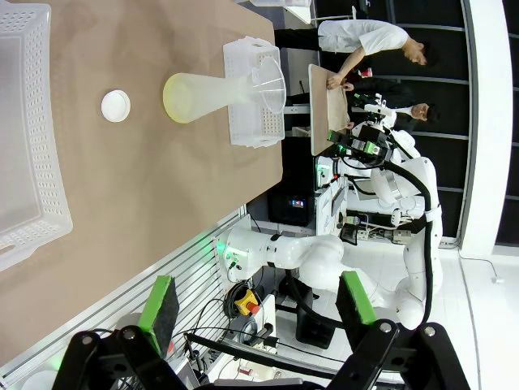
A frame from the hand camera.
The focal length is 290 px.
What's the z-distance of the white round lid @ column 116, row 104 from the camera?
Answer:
Roughly 42.8 cm.
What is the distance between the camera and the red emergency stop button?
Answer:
Roughly 109.8 cm.
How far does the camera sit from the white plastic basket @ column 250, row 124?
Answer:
Roughly 83.7 cm.
